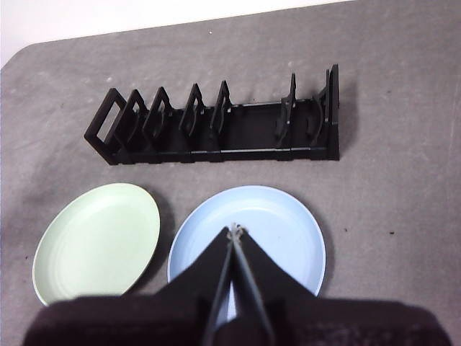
| gripper approach distance the blue plate at (282,226) | 268 millimetres |
| Tool tip up/down in camera frame to the green plate at (96,246) | Down |
| gripper advance to level with the green plate at (96,246) | 309 millimetres |
| the blue plate at (282,226) side relative to gripper (left/right) | Right |
